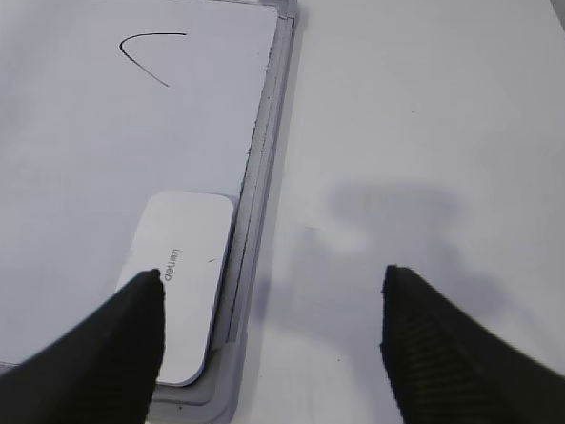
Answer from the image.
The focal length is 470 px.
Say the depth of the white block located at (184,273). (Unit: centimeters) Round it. 29 centimeters
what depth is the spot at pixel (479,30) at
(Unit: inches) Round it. 20 inches
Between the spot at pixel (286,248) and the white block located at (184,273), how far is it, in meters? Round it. 0.09 meters
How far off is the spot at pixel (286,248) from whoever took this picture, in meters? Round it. 0.36 meters
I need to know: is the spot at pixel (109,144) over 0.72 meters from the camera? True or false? false
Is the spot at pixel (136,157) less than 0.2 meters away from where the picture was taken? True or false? false
